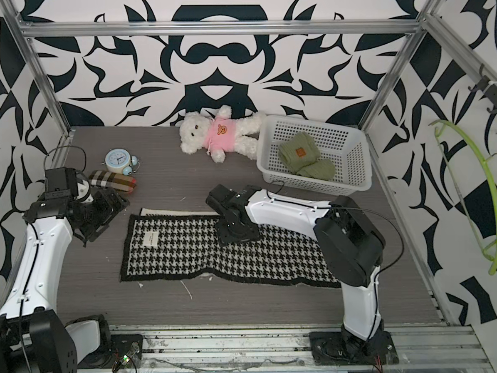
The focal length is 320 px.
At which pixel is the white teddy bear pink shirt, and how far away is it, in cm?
(221, 133), 109.3 cm
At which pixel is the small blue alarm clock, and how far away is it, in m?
(116, 160), 1.065 m
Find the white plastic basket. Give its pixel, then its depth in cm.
(330, 157), 112.6 cm
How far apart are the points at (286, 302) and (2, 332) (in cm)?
65.5
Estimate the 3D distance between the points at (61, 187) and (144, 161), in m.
0.47
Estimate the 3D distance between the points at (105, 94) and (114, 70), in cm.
11.4
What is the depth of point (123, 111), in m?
1.20
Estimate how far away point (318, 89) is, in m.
1.14
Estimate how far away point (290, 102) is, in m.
1.18
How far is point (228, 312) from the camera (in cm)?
81.3
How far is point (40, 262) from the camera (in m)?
0.47
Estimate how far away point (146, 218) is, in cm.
97.1
